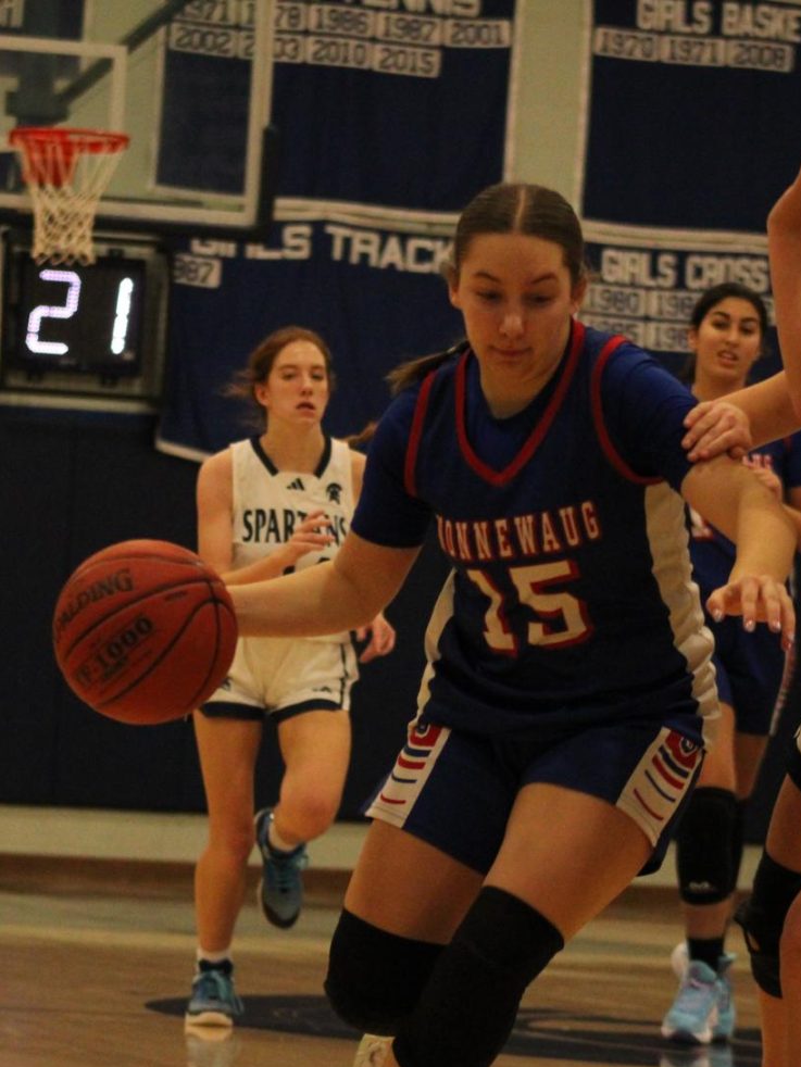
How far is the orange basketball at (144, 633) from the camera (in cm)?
679.7
